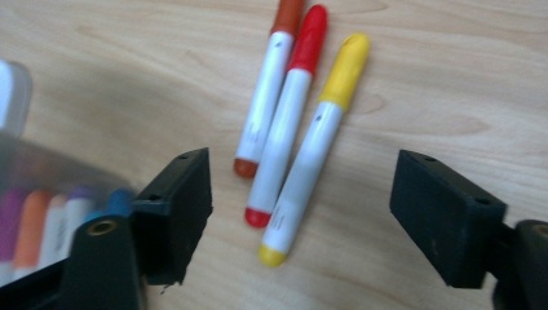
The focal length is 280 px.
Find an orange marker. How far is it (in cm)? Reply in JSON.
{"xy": [36, 202], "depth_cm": 17.5}
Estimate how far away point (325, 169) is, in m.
0.157
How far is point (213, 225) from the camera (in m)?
0.165
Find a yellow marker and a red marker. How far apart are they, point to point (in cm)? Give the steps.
Yellow marker: pixel (339, 87), depth ~ 15.1 cm
Red marker: pixel (274, 159), depth ~ 15.1 cm
Difference in the image plane ~ 5.2 cm
Depth difference = 15.1 - 15.1 = 0.0 cm
Straight-line distance = sqrt(difference in the image plane**2 + depth difference**2) = sqrt(5.2**2 + 0.0**2) = 5.2 cm
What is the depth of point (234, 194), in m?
0.166
